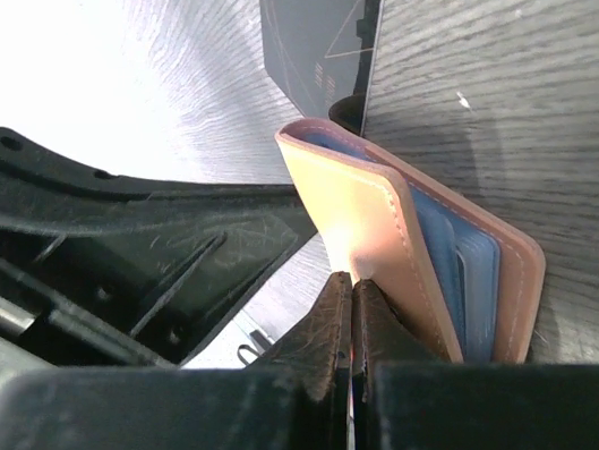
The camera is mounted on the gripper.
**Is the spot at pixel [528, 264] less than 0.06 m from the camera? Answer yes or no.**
no

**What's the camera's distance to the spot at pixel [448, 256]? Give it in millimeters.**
about 96 mm

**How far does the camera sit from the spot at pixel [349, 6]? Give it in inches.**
about 3.8 in

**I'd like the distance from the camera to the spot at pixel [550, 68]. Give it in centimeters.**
about 6.3 cm

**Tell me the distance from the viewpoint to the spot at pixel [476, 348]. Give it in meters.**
about 0.100 m

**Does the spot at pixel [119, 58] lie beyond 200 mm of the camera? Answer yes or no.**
yes

